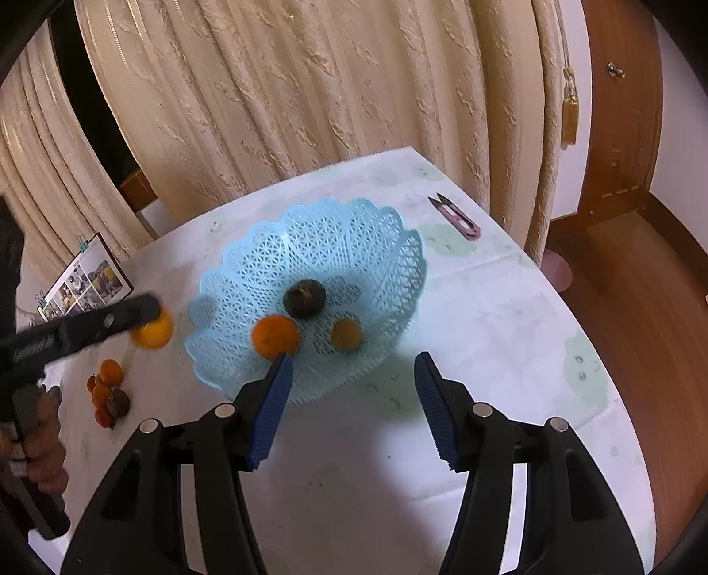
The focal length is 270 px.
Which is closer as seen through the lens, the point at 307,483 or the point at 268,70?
the point at 307,483

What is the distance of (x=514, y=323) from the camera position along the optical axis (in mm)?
191

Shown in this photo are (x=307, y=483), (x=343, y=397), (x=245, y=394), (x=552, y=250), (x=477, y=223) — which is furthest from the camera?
(x=552, y=250)

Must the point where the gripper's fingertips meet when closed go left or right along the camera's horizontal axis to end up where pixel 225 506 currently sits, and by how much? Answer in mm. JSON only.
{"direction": "left", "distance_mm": 28}

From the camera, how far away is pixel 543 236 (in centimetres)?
82.0

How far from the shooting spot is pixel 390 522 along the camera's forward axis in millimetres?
124

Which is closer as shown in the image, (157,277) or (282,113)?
(157,277)

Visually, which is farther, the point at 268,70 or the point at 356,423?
the point at 268,70

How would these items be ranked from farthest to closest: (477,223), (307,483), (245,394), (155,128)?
(155,128), (477,223), (307,483), (245,394)

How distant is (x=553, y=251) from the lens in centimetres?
104.8

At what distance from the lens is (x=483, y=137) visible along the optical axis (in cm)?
59.0

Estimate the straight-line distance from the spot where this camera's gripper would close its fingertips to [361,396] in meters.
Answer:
0.073

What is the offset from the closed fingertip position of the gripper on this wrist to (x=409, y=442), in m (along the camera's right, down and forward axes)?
(0.038, 0.064, 0.029)

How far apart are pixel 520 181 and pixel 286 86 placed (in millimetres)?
719

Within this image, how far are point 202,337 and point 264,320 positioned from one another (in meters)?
0.060

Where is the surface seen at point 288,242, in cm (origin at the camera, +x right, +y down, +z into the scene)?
(-6.8, -5.3, 29.2)

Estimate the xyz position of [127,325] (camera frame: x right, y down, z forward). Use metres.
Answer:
(-0.129, 0.020, 0.118)

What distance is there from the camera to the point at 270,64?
47.1cm

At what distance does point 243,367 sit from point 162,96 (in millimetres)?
691

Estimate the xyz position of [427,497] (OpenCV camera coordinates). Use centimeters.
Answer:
(4.8, 13.0, 12.9)

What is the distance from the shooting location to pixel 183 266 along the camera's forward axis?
15.53 inches

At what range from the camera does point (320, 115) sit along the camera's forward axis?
55.5 cm

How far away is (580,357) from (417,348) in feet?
0.455

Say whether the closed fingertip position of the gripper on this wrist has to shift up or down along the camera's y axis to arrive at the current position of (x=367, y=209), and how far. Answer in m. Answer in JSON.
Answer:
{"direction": "up", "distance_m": 0.114}

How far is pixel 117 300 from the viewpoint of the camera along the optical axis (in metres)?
0.402

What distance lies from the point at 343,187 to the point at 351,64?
0.411 m

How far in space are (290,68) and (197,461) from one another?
725 mm
